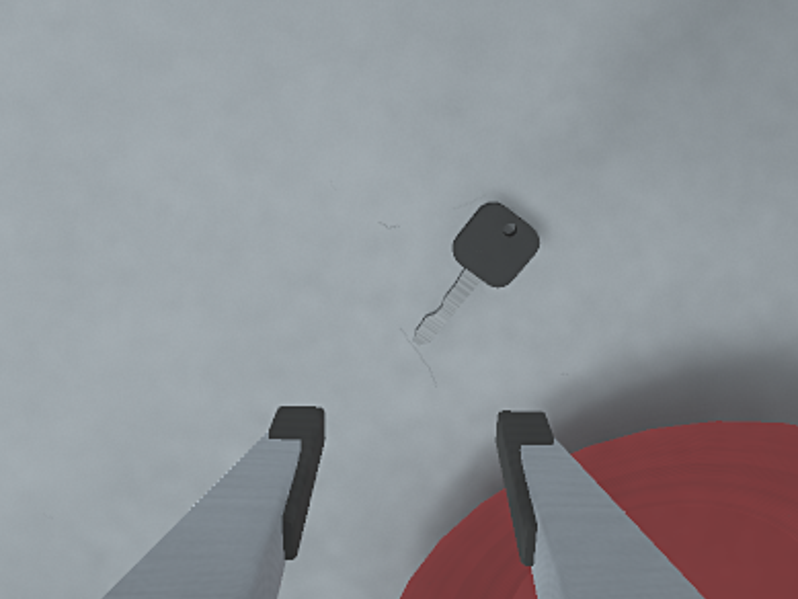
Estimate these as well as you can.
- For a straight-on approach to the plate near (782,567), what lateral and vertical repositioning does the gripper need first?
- right by 13.0 centimetres, down by 10.2 centimetres
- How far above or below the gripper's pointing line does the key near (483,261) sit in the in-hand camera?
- up by 0.8 centimetres
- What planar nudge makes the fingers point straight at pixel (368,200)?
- left by 1.3 centimetres, up by 2.5 centimetres
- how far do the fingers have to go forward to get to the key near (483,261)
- 7.8 centimetres
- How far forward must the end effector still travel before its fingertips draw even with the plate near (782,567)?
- 7.9 centimetres
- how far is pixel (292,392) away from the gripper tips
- 9.8 centimetres
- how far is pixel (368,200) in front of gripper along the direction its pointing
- 8.2 centimetres
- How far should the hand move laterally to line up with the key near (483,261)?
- right by 2.1 centimetres
